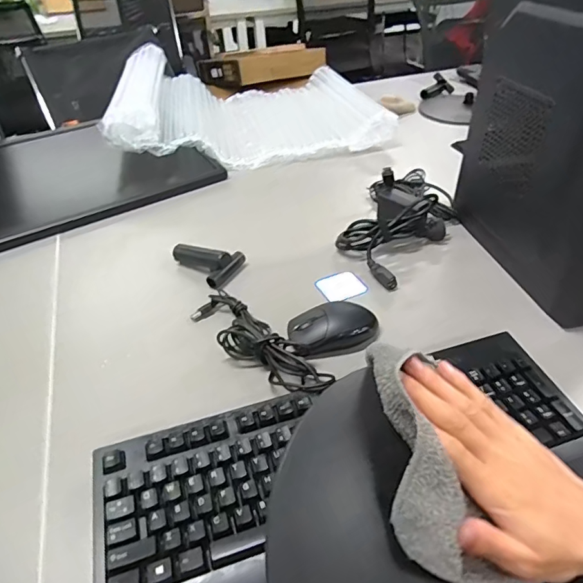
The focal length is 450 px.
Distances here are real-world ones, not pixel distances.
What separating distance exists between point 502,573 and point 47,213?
3.816 ft

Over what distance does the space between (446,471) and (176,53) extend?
2424 mm

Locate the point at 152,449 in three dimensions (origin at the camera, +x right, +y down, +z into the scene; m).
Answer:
(-0.127, 0.145, 0.409)

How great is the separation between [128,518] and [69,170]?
3.200ft

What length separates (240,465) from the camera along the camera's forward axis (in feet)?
1.292

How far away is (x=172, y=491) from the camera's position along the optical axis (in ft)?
1.243

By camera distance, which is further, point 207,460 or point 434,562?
point 207,460

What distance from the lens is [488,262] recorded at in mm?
663

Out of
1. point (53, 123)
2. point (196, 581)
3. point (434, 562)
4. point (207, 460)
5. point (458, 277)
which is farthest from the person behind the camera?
point (53, 123)

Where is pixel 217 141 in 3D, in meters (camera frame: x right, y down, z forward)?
(-0.166, -0.337, 1.007)

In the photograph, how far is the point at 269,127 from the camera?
107.9 cm

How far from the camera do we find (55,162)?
1083 millimetres

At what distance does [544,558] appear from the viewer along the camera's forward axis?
0.913ft

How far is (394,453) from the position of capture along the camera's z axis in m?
0.282

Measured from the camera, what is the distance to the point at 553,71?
48.7 centimetres

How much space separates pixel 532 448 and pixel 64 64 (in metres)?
2.052

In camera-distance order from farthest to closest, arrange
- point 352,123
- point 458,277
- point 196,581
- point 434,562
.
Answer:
point 352,123 → point 458,277 → point 196,581 → point 434,562

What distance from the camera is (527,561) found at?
0.905ft

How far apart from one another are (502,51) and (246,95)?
86.7 cm

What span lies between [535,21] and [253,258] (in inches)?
17.90

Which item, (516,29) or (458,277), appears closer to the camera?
(516,29)

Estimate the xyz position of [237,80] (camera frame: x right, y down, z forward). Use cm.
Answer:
(-28.6, -111.0, 234.7)
